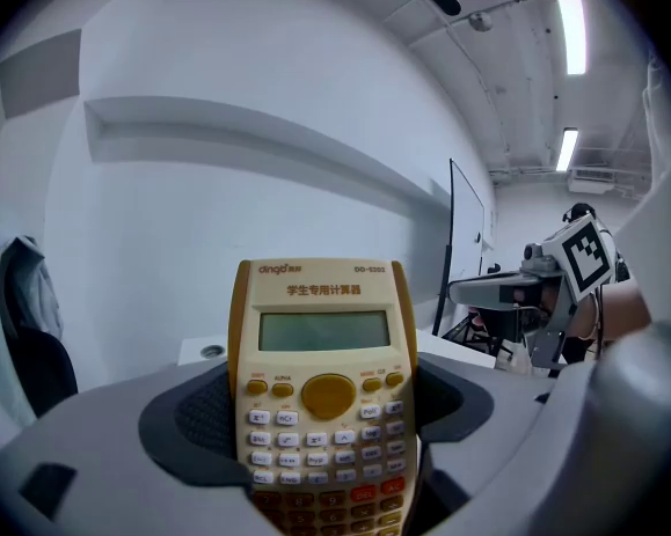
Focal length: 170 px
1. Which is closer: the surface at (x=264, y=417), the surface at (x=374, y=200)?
surface at (x=264, y=417)
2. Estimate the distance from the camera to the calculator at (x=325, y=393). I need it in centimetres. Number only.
6.1
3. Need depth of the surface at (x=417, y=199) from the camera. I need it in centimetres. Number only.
125.2
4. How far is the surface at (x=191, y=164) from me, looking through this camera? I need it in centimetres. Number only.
43.5
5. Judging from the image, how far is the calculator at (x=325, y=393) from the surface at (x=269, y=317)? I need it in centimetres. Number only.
3.9
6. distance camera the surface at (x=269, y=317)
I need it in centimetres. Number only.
7.1
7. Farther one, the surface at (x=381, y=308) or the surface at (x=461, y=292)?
surface at (x=461, y=292)
